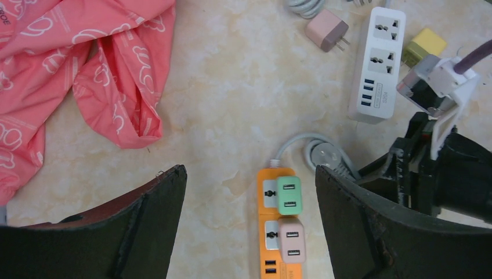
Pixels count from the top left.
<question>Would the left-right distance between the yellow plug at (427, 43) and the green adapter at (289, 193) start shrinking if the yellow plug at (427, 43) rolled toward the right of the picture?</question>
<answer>No.</answer>
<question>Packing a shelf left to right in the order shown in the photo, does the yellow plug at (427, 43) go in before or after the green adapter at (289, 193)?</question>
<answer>After.</answer>
